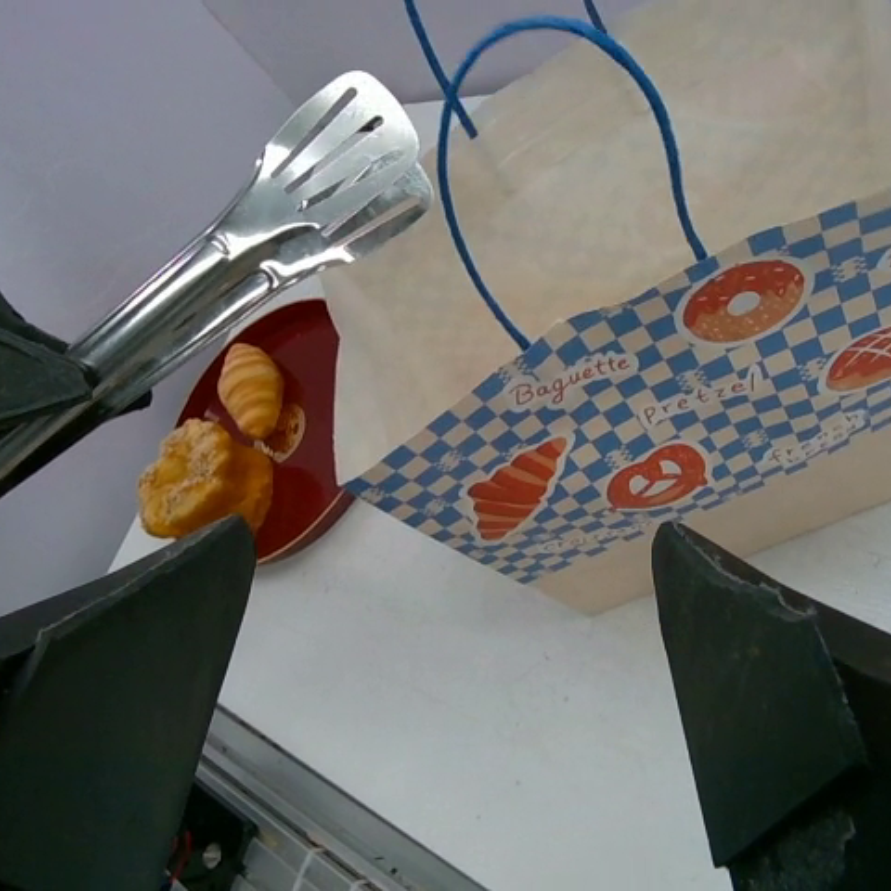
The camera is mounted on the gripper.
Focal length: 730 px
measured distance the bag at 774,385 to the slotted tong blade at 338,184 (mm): 203
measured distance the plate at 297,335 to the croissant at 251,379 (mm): 84
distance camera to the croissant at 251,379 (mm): 763
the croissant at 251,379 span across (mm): 73
